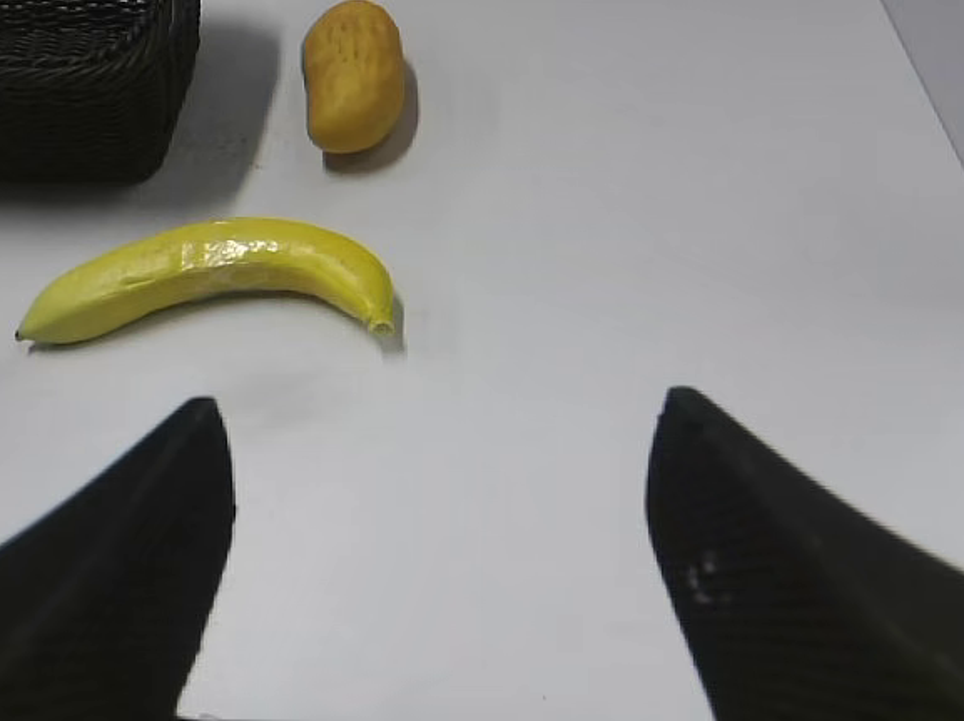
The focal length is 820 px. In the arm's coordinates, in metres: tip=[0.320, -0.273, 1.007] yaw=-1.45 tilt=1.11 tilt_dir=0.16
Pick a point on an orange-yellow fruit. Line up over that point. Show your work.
Orange-yellow fruit: pixel (355, 75)
Where the gripper would land: below the image
Gap right in the image: about -0.059 m
Gap up in the image: about 0.342 m
Image right, in the arm's axes = (cos(yaw), sin(yaw)) = (cos(-1.45), sin(-1.45)) = (0.121, -0.993)
Image up, in the arm's axes = (-sin(yaw), cos(yaw)) = (0.993, 0.121)
Move = gap right * image right + gap up * image up = -0.059 * (0.121, -0.993) + 0.342 * (0.993, 0.121) = (0.332, 0.100) m
New position = tip + move = (0.320, -0.273) + (0.332, 0.100) = (0.652, -0.173) m
Distance to move = sqrt(0.332^2 + 0.100^2) = 0.347 m
Already lined up (within 0.02 m)? 0.347 >= 0.02, so no
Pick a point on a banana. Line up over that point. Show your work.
Banana: pixel (208, 274)
Where the gripper would land: below the image
Gap right in the image: about -0.130 m
Gap up in the image: about 0.211 m
Image right, in the arm's axes = (cos(yaw), sin(yaw)) = (cos(-1.45), sin(-1.45)) = (0.121, -0.993)
Image up, in the arm's axes = (-sin(yaw), cos(yaw)) = (0.993, 0.121)
Move = gap right * image right + gap up * image up = -0.130 * (0.121, -0.993) + 0.211 * (0.993, 0.121) = (0.194, 0.155) m
New position = tip + move = (0.320, -0.273) + (0.194, 0.155) = (0.514, -0.118) m
Distance to move = sqrt(0.194^2 + 0.155^2) = 0.248 m
Already lined up (within 0.02 m)? 0.248 >= 0.02, so no
